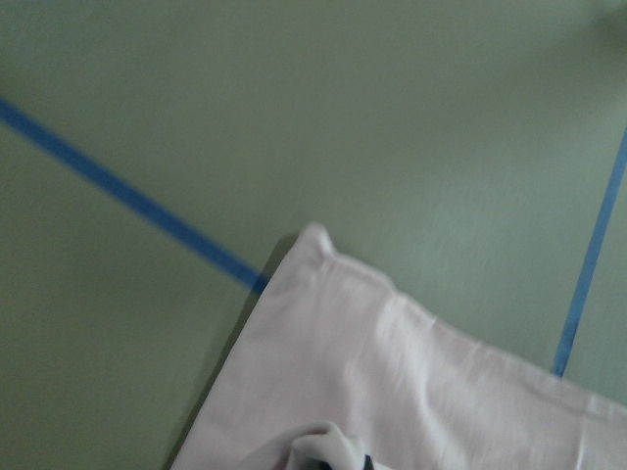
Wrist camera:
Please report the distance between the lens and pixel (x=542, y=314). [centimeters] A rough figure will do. 30 cm
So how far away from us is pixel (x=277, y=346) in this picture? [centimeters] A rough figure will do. 24 cm
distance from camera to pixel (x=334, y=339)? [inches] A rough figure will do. 10 in
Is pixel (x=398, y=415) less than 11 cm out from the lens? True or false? False
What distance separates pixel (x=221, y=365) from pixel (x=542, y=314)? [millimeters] 207 mm
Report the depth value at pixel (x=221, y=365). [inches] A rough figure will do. 9 in
